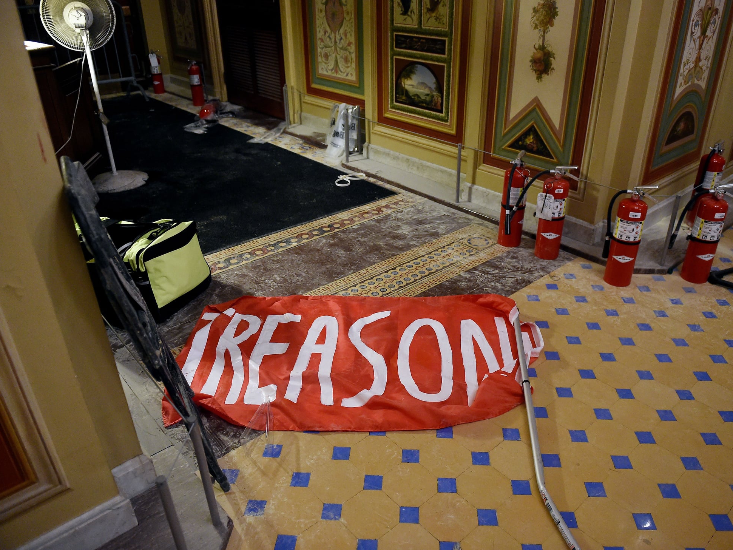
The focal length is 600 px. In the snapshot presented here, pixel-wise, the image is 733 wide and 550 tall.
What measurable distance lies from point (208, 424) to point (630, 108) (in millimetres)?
3868

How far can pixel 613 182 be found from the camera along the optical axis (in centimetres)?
493

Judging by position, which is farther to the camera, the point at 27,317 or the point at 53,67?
the point at 53,67

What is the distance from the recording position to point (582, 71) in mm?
4783

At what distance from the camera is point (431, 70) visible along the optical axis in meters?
6.22

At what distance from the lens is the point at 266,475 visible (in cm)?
300

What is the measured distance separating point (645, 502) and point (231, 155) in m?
6.38

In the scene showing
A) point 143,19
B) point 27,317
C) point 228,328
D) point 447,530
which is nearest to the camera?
point 27,317

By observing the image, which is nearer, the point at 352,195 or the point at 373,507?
the point at 373,507

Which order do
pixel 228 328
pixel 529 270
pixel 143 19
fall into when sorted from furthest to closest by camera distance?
pixel 143 19 > pixel 529 270 > pixel 228 328

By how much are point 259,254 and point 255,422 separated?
215cm

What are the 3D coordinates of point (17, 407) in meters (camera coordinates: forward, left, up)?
(2.19, 1.29, -0.49)

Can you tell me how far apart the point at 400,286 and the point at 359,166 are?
294cm

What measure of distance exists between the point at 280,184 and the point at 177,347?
125 inches

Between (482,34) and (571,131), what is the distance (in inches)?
50.2

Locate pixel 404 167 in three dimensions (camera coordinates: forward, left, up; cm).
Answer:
(701, -45, 126)

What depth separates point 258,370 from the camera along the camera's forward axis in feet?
12.0

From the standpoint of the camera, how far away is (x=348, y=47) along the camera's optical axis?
7330mm

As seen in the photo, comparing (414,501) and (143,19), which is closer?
(414,501)

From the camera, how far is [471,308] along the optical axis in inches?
166

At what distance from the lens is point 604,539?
2645mm

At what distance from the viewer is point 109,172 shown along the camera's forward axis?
7126mm

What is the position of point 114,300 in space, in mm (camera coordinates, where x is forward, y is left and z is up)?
(2161, 918, -94)
